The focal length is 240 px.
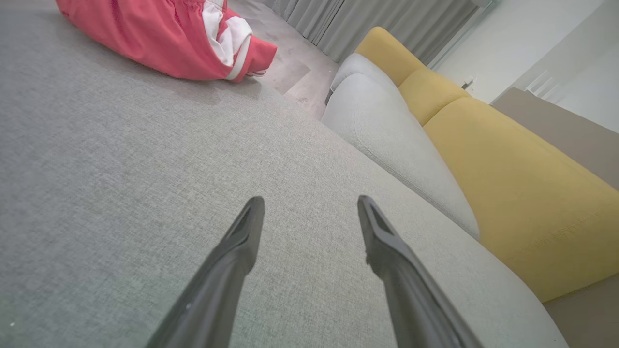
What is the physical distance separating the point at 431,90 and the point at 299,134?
191.1cm

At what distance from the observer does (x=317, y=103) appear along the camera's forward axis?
1.693m

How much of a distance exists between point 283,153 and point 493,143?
3.614 ft

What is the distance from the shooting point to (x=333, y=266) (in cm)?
20.1

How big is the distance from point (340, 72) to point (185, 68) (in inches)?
71.47

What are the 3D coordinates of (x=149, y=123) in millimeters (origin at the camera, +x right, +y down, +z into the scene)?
(-131, -50, 189)

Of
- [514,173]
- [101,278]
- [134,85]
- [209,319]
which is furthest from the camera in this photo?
[514,173]

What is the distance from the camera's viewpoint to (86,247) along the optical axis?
0.120m

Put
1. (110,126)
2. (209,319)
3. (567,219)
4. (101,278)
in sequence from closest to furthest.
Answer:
(209,319) < (101,278) < (110,126) < (567,219)

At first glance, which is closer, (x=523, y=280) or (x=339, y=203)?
(x=339, y=203)

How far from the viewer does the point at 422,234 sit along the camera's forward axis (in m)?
0.333

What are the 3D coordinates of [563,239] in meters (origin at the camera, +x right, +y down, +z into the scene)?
(0.701, 0.153, 0.620)

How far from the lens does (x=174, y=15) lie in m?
0.219

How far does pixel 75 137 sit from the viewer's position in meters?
0.149

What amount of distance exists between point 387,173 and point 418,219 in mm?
118

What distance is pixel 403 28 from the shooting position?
3080 millimetres

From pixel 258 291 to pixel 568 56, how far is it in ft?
7.349

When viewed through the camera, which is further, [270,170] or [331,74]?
[331,74]

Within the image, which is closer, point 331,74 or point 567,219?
point 567,219

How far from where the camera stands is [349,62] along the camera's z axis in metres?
1.902

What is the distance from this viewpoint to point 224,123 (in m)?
0.242

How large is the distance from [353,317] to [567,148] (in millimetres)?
1439

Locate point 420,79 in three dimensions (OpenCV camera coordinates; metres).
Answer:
(1.023, -0.979, 2.180)
